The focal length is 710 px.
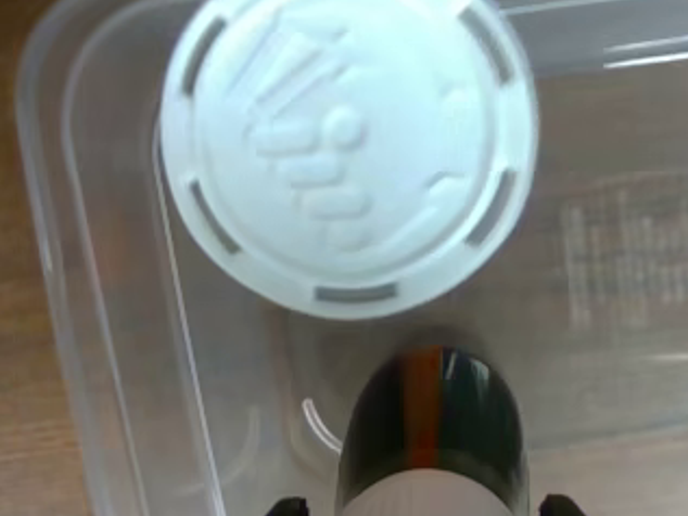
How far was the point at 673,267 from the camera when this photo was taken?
0.662 ft

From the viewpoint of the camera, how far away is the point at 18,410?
8.61 inches

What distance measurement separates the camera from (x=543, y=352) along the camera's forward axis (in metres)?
0.206

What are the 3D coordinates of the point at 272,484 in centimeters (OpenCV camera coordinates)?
(-2.1, 6.9, 21.6)

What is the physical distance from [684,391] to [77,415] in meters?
0.184

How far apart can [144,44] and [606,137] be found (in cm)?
13.4

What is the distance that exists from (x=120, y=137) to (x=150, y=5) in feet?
0.124

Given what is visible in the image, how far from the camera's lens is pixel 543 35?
199 mm

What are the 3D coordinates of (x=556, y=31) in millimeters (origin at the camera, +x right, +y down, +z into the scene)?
(61, -65, 199)

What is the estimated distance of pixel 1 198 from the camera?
213mm

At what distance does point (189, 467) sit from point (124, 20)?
0.428 feet

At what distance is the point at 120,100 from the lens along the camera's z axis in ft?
0.686

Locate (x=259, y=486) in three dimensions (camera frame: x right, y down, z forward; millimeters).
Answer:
(-25, 70, 216)

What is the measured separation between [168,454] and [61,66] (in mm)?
116

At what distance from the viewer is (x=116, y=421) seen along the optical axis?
8.55 inches

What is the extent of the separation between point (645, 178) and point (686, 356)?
0.184 ft

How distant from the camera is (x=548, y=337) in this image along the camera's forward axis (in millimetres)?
206

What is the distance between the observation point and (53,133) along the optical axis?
0.211 metres
